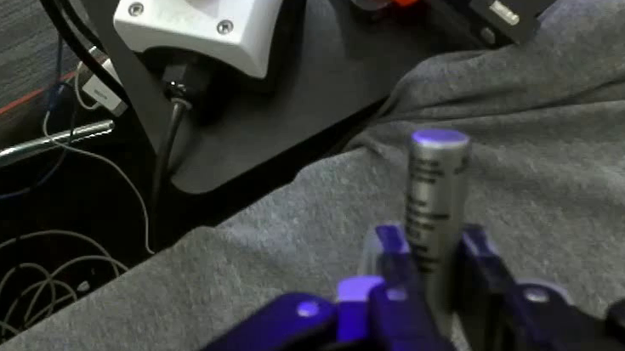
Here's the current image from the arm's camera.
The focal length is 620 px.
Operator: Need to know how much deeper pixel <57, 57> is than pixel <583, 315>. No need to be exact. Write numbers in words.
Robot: forty-five inches
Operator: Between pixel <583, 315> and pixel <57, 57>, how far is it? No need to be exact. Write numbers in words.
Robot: fifty-two inches
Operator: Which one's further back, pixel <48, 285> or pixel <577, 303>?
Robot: pixel <48, 285>
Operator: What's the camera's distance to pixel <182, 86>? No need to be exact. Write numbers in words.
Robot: thirteen inches
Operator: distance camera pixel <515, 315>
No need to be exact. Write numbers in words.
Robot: five inches
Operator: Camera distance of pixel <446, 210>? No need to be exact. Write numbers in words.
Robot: six inches
